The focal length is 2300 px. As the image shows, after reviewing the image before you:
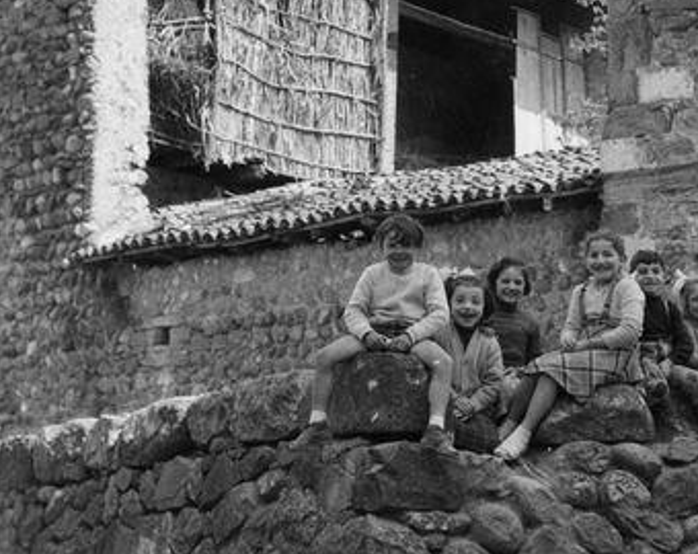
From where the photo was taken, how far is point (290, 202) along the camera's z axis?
18550 mm

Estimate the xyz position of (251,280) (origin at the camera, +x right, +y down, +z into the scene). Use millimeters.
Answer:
(-764, 24, 18057)

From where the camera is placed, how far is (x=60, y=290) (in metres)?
19.7

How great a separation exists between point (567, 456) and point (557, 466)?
56mm

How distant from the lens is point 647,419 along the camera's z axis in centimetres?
859

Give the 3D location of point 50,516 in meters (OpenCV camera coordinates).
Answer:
(-1.38, 1.11, 10.70)

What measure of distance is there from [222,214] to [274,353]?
170 cm

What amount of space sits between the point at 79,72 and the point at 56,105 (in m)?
0.39

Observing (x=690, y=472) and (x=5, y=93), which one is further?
(x=5, y=93)

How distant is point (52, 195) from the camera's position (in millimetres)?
19885

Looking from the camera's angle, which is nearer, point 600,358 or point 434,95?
point 600,358

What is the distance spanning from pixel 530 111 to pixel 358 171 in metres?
3.39

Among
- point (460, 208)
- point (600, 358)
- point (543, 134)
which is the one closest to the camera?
point (600, 358)

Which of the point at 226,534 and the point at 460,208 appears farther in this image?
the point at 460,208

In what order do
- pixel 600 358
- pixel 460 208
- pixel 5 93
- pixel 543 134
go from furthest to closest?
pixel 543 134 > pixel 5 93 > pixel 460 208 > pixel 600 358

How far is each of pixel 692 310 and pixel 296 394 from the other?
1665mm

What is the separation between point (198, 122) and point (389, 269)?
1178cm

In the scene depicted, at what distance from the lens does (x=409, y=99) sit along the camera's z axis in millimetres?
24213

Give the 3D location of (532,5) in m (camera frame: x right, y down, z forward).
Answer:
(1.98, -2.93, 24.71)

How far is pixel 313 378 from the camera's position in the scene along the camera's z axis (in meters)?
8.69

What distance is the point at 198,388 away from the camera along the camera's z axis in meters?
18.3

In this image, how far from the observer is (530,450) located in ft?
28.0

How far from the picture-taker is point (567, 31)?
25107 mm
